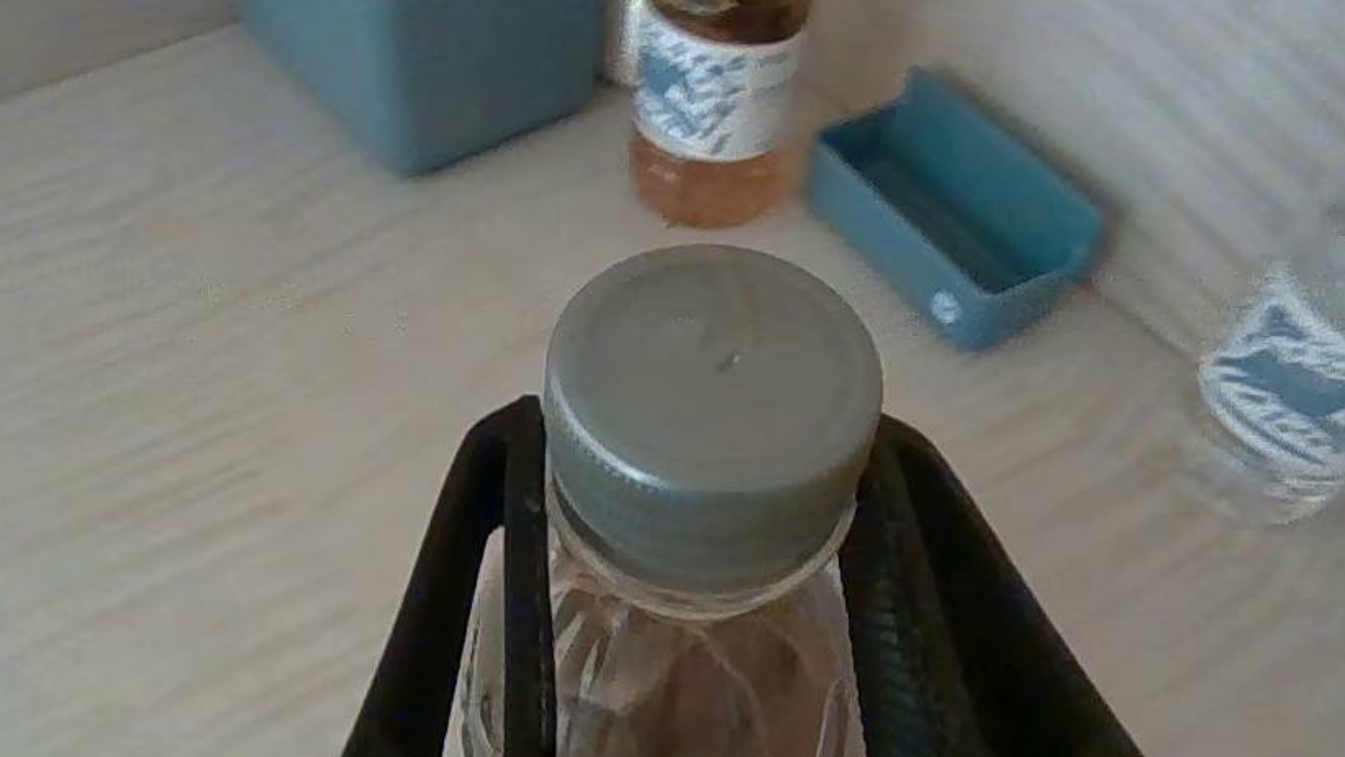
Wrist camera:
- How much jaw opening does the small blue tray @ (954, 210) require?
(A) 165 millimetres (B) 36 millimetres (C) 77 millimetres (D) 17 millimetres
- (C) 77 millimetres
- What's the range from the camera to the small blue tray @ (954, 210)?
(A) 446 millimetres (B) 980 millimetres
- (A) 446 millimetres
